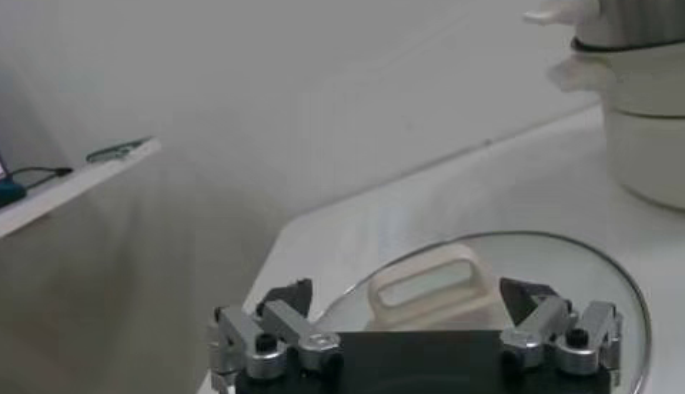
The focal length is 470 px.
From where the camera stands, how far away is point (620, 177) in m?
0.427

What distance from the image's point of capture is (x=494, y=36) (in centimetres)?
65.8

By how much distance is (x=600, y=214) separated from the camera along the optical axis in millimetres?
417

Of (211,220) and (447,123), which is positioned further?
(211,220)

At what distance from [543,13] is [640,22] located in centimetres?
7.7

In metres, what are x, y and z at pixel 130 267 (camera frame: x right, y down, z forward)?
(-0.382, 0.127, 0.889)

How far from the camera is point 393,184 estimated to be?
28.87 inches

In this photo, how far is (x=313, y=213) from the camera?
0.769 metres

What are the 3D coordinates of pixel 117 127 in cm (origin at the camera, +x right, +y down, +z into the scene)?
(-36.3, -11.3, 78.9)

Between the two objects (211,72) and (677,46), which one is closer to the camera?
(677,46)

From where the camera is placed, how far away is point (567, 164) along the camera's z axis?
538 millimetres

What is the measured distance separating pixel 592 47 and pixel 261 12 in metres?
0.479

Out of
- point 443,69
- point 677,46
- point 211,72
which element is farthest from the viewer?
point 211,72

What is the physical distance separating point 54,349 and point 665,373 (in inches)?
41.89

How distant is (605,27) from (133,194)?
754mm

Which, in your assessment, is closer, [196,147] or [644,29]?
[644,29]

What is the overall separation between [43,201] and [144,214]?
1.183ft

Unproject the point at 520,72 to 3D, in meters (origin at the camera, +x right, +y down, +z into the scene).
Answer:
(0.266, -0.186, 0.671)

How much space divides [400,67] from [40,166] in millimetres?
628

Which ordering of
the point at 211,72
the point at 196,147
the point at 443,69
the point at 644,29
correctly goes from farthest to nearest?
the point at 196,147, the point at 211,72, the point at 443,69, the point at 644,29

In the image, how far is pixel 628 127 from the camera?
0.378 metres

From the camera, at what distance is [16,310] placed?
0.960m

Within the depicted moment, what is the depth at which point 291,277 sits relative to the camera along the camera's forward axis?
1.909 ft
